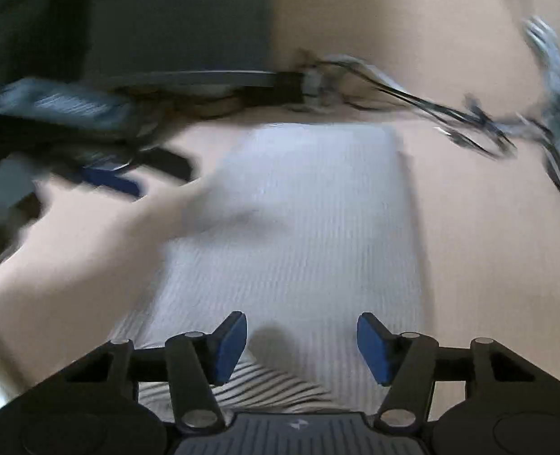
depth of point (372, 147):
33 cm
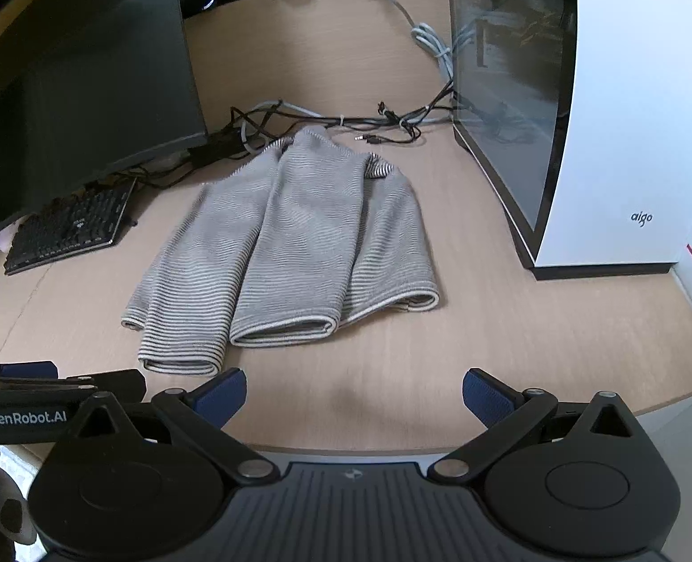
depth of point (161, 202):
50 cm
